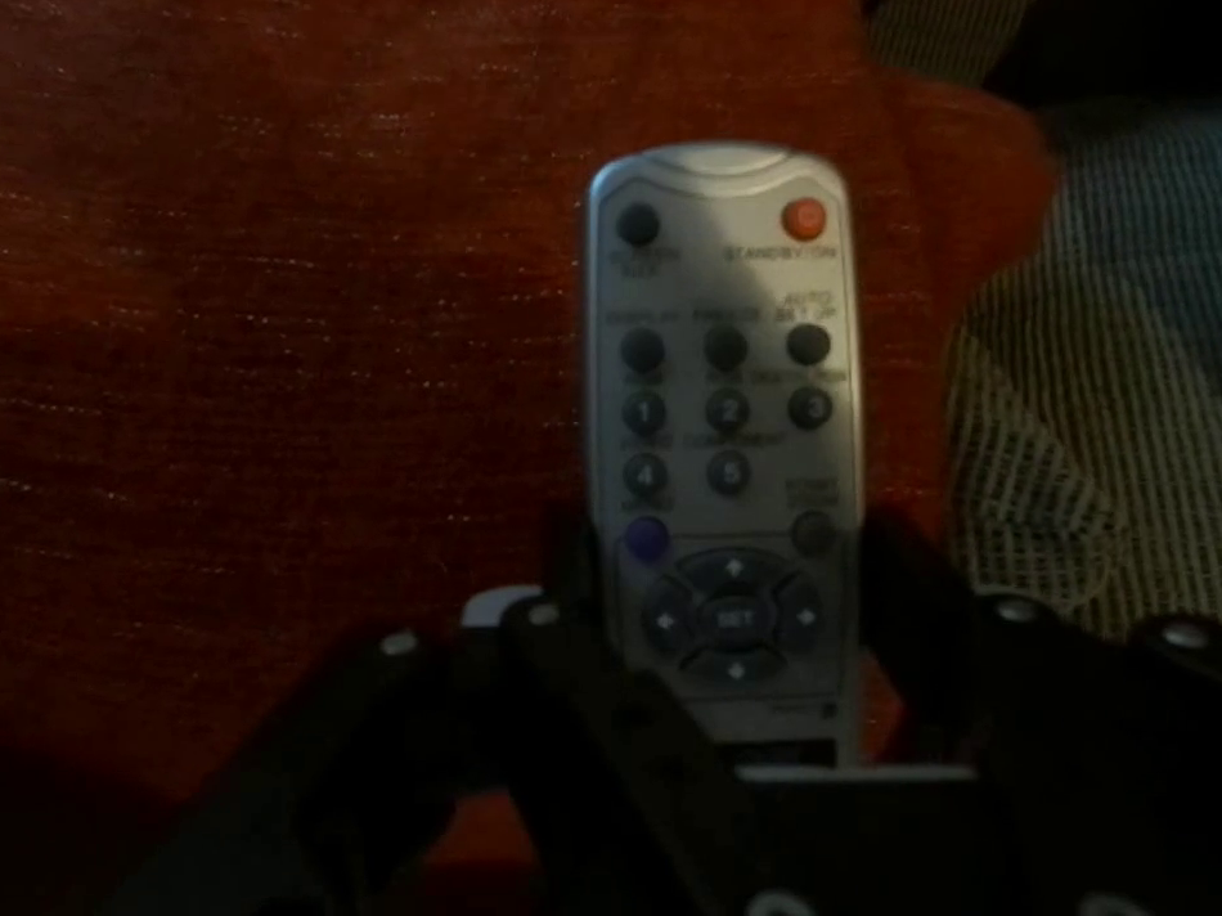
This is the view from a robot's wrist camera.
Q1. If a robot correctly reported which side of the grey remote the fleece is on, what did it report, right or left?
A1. Left

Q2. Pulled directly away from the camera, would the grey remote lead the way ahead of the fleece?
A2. No

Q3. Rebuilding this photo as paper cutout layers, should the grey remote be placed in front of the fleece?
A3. Yes

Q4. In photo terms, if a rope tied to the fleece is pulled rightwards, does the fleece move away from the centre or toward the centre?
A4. Toward the centre

